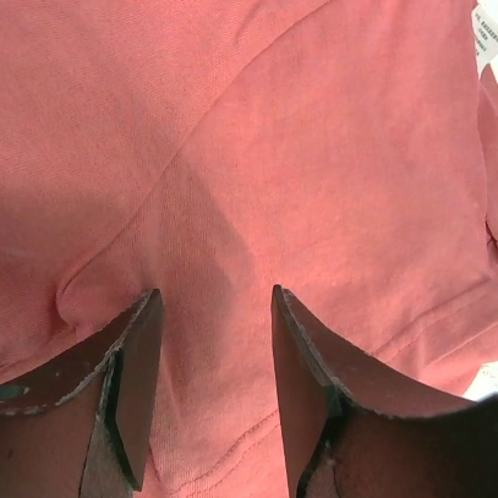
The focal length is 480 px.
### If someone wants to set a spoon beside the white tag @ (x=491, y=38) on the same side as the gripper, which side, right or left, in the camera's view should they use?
left

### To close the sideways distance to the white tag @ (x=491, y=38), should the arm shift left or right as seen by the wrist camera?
right

